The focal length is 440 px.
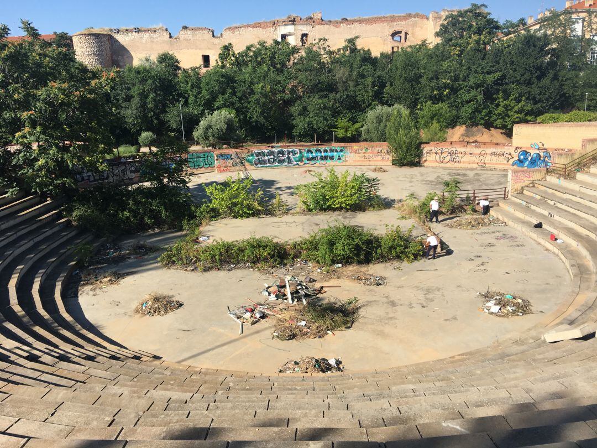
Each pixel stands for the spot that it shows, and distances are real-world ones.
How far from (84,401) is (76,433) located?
4.80 ft

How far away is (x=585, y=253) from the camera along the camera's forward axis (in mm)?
12898

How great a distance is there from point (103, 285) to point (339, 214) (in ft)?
32.1

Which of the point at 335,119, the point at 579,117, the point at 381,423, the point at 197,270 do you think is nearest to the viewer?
the point at 381,423

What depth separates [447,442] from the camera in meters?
3.88

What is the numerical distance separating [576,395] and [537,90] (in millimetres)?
39930

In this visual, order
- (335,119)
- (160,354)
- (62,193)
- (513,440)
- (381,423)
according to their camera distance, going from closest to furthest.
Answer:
(513,440) < (381,423) < (160,354) < (62,193) < (335,119)

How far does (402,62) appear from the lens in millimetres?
42594

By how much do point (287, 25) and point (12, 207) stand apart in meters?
44.0

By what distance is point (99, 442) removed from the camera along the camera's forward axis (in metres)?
4.07

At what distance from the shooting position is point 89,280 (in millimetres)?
13211

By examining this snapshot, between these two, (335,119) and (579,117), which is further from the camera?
(335,119)

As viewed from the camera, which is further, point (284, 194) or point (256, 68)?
point (256, 68)

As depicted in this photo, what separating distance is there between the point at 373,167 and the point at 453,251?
1602cm

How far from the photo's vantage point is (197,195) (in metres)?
23.4

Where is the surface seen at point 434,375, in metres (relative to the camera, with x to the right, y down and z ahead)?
(2.34, 2.61, 7.68)

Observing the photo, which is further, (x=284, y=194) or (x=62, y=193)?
(x=284, y=194)

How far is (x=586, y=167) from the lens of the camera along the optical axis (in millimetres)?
18734

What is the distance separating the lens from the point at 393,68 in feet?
142

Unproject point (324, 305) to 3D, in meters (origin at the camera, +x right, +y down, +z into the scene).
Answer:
(0.61, 1.93, 10.55)

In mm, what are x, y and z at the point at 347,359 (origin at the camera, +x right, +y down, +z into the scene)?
(979, 2704, 8898)

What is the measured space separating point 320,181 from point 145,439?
15.5 metres

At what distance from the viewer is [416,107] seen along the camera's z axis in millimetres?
43156
